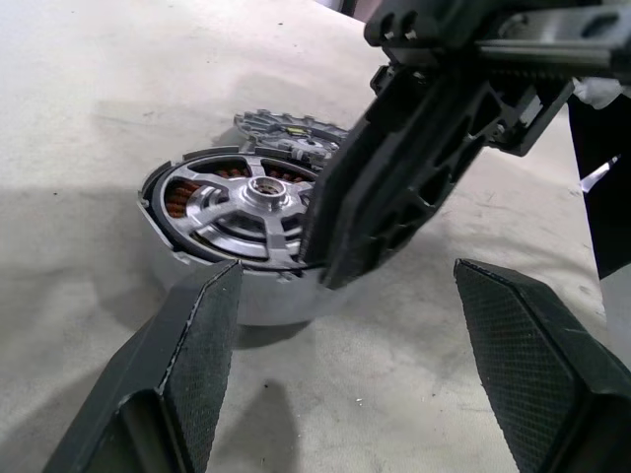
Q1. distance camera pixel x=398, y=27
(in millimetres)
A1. ~108 millimetres.

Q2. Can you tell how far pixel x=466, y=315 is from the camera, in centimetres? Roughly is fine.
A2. ~10 centimetres.

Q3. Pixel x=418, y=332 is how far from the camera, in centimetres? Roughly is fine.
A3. ~16 centimetres.

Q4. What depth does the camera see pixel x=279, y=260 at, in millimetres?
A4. ~124 millimetres.

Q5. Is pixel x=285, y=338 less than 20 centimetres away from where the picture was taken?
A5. Yes.

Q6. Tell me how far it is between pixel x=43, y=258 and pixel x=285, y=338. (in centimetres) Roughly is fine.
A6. ~9 centimetres.

